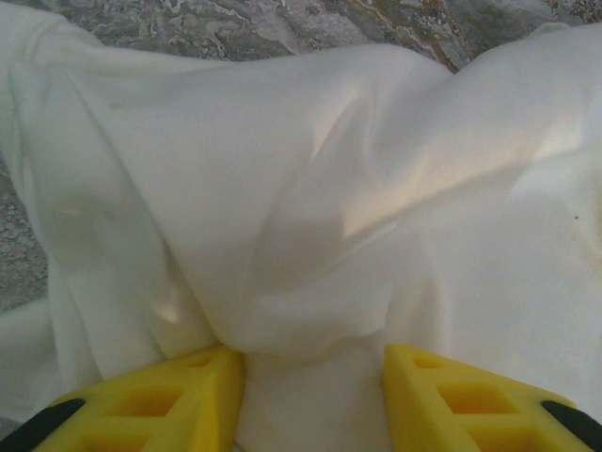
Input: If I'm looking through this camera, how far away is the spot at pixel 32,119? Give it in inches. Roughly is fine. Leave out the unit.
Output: 3
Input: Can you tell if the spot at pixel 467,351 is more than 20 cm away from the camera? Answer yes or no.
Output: no
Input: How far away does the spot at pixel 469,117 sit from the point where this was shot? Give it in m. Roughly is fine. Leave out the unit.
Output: 0.10
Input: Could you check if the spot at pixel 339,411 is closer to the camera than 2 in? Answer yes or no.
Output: no
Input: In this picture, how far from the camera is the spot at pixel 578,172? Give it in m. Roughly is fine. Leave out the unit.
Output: 0.12
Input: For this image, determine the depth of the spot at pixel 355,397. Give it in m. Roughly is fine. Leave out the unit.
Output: 0.09
